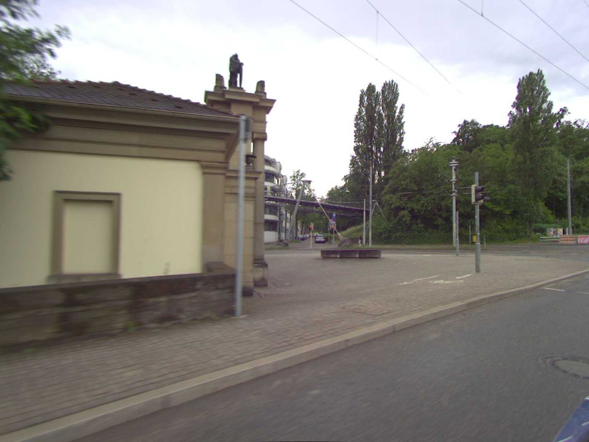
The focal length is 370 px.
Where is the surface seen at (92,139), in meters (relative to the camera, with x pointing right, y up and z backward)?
(-4.03, 1.57, -7.39)

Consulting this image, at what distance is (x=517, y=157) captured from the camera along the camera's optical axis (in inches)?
1793

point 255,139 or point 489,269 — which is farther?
point 255,139

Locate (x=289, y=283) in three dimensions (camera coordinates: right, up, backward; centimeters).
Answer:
(-23, -278, -1687)

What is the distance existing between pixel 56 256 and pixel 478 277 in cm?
1028

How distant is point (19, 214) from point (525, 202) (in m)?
53.1

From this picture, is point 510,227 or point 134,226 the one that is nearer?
point 134,226

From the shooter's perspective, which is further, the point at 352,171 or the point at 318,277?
the point at 352,171

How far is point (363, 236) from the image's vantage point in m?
55.0

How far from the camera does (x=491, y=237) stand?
46.8 m

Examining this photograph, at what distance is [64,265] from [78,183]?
158 cm

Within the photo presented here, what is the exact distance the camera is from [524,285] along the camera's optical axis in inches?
331

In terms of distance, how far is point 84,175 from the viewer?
744 centimetres

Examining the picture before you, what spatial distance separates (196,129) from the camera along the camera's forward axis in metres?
7.91

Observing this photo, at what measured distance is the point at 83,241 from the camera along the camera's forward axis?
24.7 ft

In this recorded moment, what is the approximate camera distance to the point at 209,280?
38.8ft

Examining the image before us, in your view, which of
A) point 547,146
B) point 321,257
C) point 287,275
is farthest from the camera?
point 547,146

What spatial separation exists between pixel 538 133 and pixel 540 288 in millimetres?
45826

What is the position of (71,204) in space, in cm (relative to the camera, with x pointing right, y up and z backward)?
(-449, 33, -748)

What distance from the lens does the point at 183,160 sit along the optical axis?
7.98 metres

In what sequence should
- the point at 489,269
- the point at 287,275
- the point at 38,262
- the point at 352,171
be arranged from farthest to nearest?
the point at 352,171 → the point at 287,275 → the point at 489,269 → the point at 38,262

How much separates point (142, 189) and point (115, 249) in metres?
1.29

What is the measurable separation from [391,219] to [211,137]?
49.6 m
